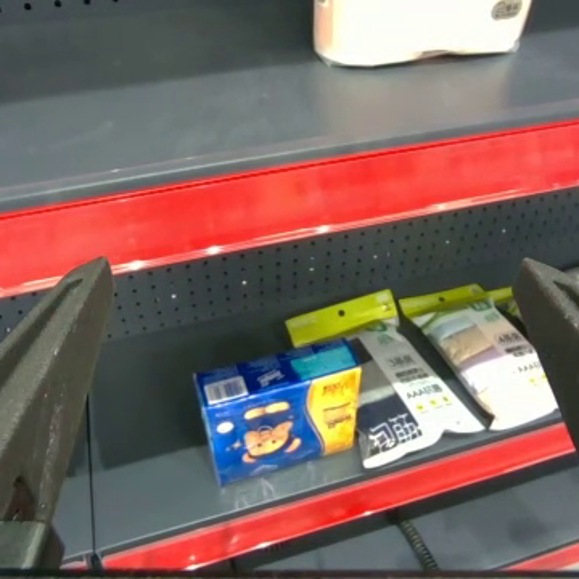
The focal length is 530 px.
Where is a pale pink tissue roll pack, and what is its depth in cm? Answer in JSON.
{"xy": [372, 32], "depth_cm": 35.9}
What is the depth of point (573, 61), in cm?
37.8
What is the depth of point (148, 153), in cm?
28.2
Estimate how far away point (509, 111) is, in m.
0.31
